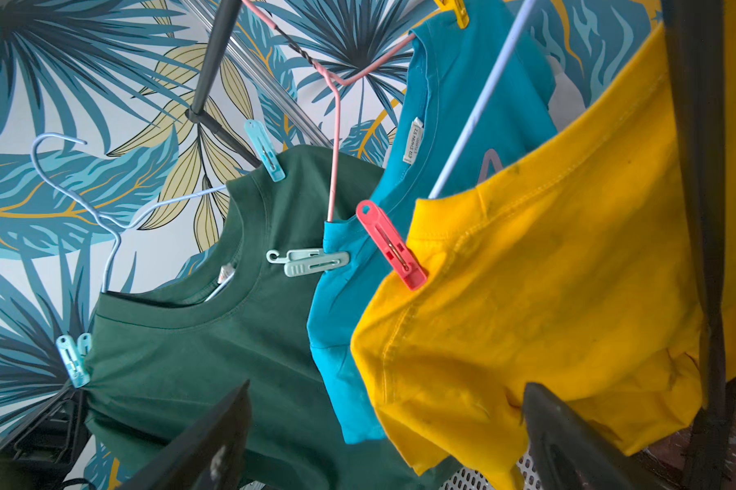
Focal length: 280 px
Relative to the gripper, is the teal clothespin seen at [72, 359] on the left?
=> yep
Where do I need to move, side to side and up and down, to be pointing at the cloth seen at [454, 56]? (in centimeters) Tell me briefly.
=> 6.1 centimetres to the right and 11.7 centimetres up should do it.
Is the gripper more to the left than the red-pink clothespin seen at [410, 276] is?
=> yep
How far forward is the teal clothespin seen at [72, 359], measured from the fingertips along where the gripper points? (in centimeters) Tell me briefly.
=> Approx. 14.7 centimetres.
Going 4 centimetres along the direction the fingers point: short of the red-pink clothespin seen at [410, 276] still?
=> yep
